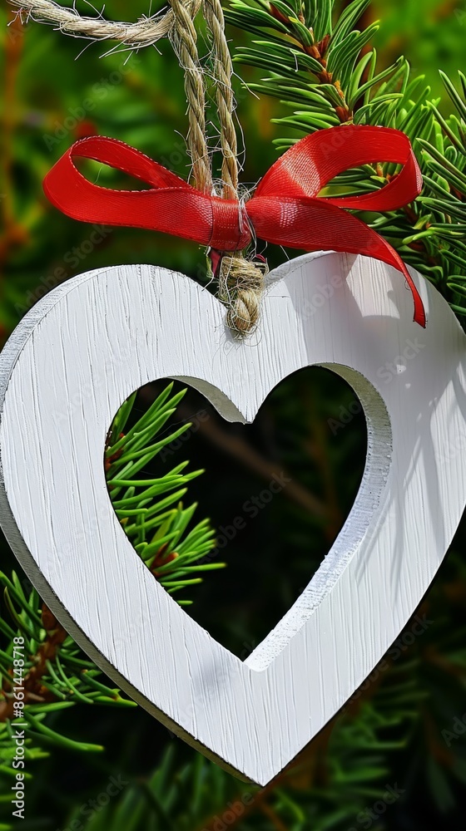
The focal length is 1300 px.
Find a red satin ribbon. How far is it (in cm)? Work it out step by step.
Location: (267, 204)
Endpoints: (44, 188), (413, 198)
Apparent size = √((413 − 44)² + (198 − 188)²) = 369 px
Actual size ≈ 7.0 cm
Distance from the camera = focal length × actual size ÷ apparent size = 1300 × 7.0 ÷ 369 = 24.7 cm
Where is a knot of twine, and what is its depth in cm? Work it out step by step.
Location: (241, 292)
Endpoints: (240, 257), (244, 335)
Apparent size = √((244 − 240)² + (335 − 257)²) = 78 px
Actual size ≈ 1.5 cm
Distance from the camera = focal length × actual size ÷ apparent size = 1300 × 1.5 ÷ 78 = 25.0 cm
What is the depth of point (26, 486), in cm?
21.9
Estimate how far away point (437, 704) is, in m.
0.37
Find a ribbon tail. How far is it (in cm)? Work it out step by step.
Location: (324, 233)
Endpoints: (250, 200), (419, 295)
Apparent size = √((419 − 250)² + (295 − 200)²) = 194 px
Actual size ≈ 3.7 cm
Distance from the camera = focal length × actual size ÷ apparent size = 1300 × 3.7 ÷ 194 = 24.8 cm
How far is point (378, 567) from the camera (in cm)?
27.0
